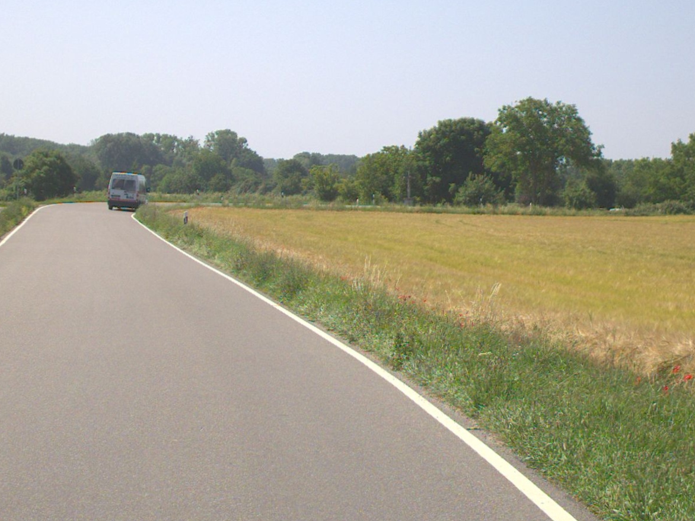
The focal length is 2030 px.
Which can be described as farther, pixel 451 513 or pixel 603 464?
pixel 603 464

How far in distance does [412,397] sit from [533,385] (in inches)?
71.8

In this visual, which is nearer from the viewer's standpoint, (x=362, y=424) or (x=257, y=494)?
(x=257, y=494)

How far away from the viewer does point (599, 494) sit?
10.8 metres

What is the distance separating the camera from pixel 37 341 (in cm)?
2363

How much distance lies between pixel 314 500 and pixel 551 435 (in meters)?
2.38

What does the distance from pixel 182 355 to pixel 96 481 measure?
996cm

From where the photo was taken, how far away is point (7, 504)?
1093 cm

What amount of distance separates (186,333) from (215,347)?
2165mm

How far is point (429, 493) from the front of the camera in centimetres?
1133

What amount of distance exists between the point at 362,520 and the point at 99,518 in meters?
1.33

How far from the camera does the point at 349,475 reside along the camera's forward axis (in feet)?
39.7

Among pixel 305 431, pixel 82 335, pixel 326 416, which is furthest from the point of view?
pixel 82 335

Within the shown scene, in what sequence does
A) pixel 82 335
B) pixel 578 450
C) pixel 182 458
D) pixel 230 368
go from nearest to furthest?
pixel 578 450 < pixel 182 458 < pixel 230 368 < pixel 82 335

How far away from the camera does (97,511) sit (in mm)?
10559

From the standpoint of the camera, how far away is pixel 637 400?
51.6 feet

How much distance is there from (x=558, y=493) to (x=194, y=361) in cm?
991

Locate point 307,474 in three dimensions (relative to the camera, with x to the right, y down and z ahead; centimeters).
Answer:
(-24, 127, 1216)

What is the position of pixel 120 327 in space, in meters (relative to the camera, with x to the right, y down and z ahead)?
(-2.89, 0.85, 25.96)

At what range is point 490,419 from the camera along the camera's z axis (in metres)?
14.8

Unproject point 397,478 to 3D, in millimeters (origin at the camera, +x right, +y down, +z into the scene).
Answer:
(294, 1272, 11966)

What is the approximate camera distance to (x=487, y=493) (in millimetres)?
11326

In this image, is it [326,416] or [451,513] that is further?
[326,416]
